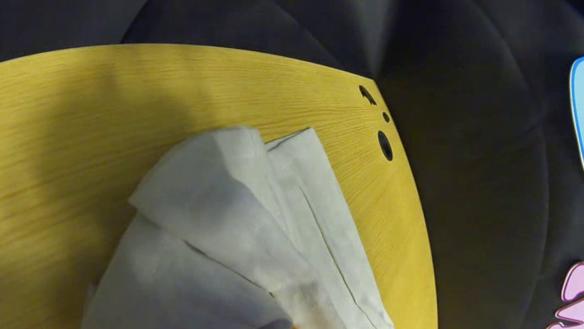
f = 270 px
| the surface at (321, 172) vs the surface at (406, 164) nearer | The surface at (321, 172) |
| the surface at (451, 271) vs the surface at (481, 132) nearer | The surface at (481, 132) |
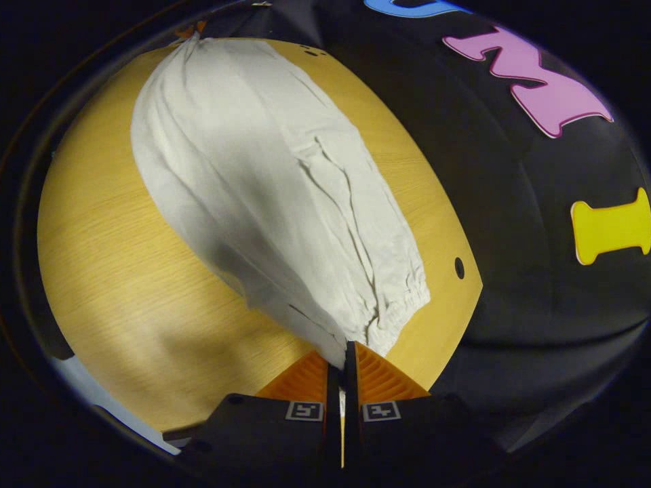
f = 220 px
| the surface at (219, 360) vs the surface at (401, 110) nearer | The surface at (219, 360) |
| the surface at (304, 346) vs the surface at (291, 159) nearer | The surface at (304, 346) |
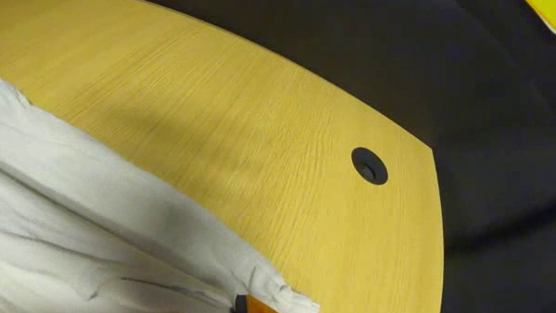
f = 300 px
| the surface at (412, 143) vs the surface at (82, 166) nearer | The surface at (82, 166) |
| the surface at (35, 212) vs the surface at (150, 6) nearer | The surface at (35, 212) |
